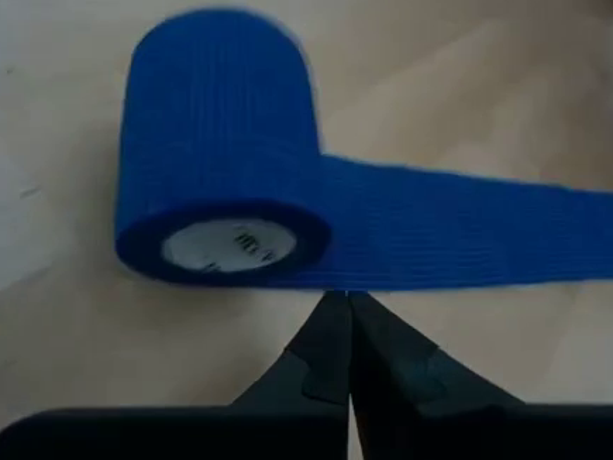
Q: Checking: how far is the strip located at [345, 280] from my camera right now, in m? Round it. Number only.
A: 0.15
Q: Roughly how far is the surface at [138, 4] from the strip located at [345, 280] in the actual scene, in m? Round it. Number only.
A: 0.12
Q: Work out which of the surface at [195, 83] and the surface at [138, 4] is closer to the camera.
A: surface at [195, 83]
